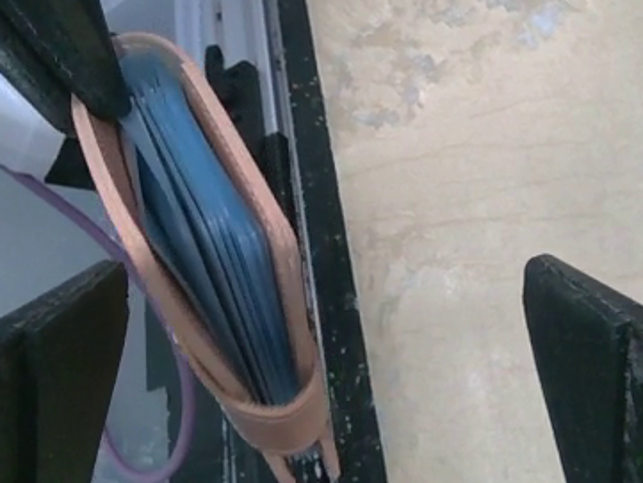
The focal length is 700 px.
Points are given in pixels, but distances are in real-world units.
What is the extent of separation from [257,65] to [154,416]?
10.13 inches

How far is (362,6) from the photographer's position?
473 mm

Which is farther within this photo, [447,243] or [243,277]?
[447,243]

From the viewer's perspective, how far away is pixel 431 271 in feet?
1.265

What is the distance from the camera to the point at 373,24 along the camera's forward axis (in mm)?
463

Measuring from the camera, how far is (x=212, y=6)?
22.29 inches

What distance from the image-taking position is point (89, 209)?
0.558 meters

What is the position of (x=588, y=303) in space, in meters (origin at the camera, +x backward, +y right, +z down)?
(-0.113, 0.043, 0.010)

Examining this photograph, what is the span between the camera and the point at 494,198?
0.375m

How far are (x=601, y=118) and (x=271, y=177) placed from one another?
0.213m

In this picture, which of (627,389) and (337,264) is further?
(337,264)

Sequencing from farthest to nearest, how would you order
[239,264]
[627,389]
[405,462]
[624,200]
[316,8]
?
[316,8], [405,462], [624,200], [239,264], [627,389]

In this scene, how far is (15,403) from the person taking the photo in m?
0.098

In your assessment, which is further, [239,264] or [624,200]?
[624,200]

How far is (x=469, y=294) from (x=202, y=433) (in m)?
0.188

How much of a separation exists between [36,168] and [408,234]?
0.206 metres

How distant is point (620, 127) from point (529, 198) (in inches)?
2.24

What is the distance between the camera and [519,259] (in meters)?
0.358

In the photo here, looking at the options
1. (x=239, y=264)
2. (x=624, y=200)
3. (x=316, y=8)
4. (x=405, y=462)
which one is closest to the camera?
(x=239, y=264)

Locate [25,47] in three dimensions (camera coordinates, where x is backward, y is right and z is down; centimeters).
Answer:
(-13.5, -5.8, -3.8)

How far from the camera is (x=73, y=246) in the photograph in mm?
575

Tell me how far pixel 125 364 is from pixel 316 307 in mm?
158

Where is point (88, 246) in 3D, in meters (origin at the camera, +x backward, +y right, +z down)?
(-0.563, -0.187, 0.004)
